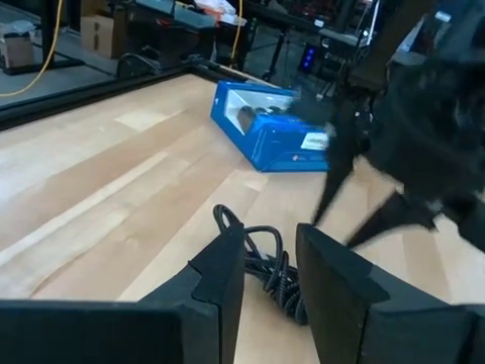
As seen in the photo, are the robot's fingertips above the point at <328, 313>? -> yes
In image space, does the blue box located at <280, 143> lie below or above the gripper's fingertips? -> above
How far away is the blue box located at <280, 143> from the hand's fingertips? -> 35.1 cm
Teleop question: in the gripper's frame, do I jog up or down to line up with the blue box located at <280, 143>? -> down
